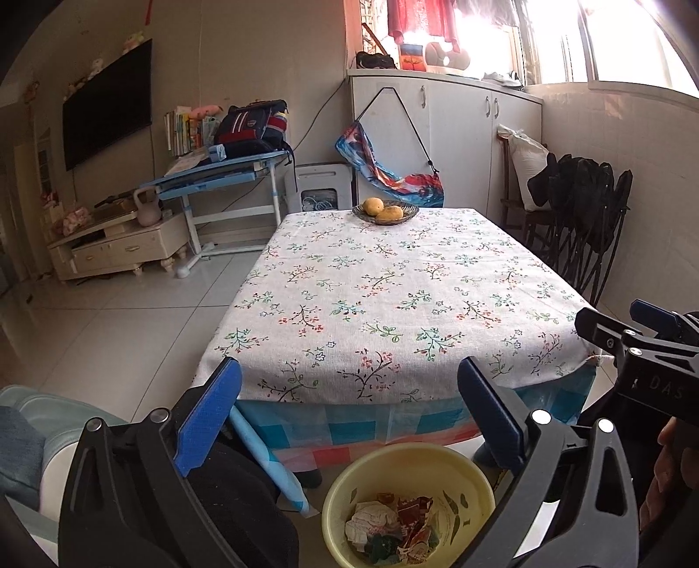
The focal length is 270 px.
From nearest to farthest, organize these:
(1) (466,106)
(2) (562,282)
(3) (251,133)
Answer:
1. (2) (562,282)
2. (3) (251,133)
3. (1) (466,106)

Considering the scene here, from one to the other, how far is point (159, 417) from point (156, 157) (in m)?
2.071

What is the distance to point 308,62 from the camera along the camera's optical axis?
1183 mm

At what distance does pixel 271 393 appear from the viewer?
24.3 centimetres

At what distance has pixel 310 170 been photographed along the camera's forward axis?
4.356 feet

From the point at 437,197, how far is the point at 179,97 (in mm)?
1776

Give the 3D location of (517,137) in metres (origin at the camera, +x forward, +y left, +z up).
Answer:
(1.128, -0.953, 0.822)

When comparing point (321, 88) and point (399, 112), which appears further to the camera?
point (321, 88)

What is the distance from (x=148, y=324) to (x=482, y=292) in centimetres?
129.5

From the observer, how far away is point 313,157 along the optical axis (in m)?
1.490

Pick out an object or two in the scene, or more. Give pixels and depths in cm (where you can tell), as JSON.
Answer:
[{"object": "trash", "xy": [393, 529]}, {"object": "table", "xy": [393, 284], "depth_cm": 35.9}, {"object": "yellow bin", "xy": [463, 476], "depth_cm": 28.2}]

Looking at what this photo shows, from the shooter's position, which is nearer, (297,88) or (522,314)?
(522,314)

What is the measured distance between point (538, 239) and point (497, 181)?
0.436 m

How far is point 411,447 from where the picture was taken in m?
0.312

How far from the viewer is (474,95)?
109.9 centimetres

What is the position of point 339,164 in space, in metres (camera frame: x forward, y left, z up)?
(1.321, 0.048, 0.623)

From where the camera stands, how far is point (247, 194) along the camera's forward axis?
1.536 meters

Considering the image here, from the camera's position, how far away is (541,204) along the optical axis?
1061 millimetres
